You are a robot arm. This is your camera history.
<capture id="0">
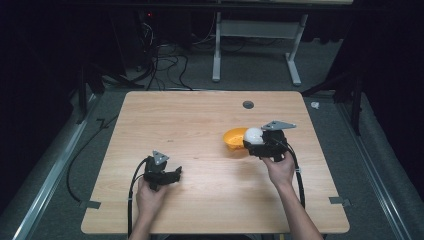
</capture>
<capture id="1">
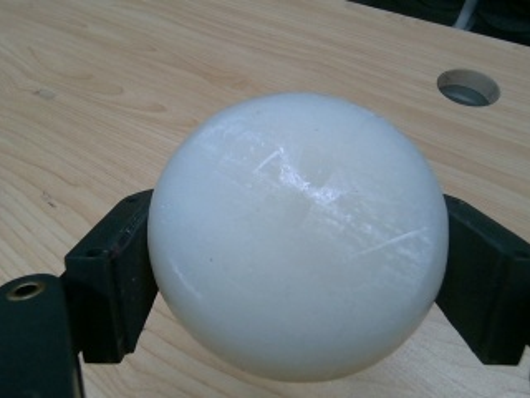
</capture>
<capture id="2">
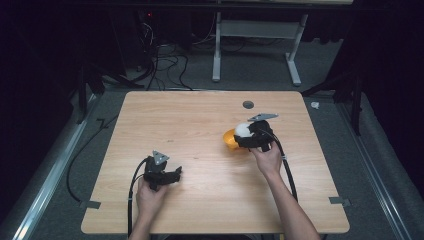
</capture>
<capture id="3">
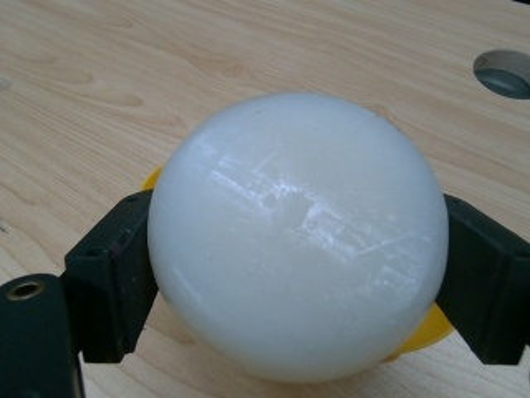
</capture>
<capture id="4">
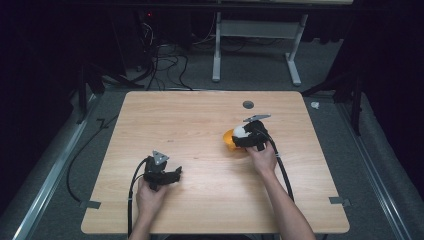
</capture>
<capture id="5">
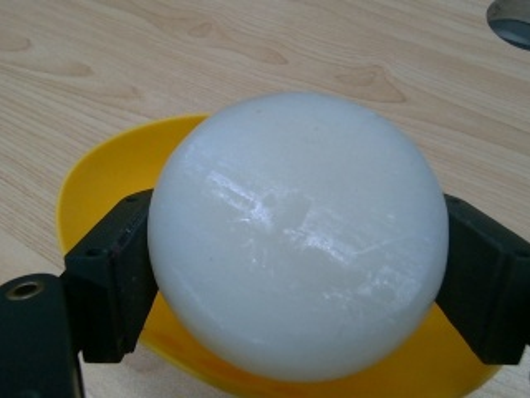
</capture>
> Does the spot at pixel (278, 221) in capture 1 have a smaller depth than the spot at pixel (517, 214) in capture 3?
Yes.
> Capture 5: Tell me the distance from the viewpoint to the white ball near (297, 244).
69 mm.
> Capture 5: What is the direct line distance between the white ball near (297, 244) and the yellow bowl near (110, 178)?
63 mm.
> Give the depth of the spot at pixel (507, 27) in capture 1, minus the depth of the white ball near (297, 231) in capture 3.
1524 mm.
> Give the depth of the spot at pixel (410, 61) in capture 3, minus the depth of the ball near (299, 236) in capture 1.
191 mm.
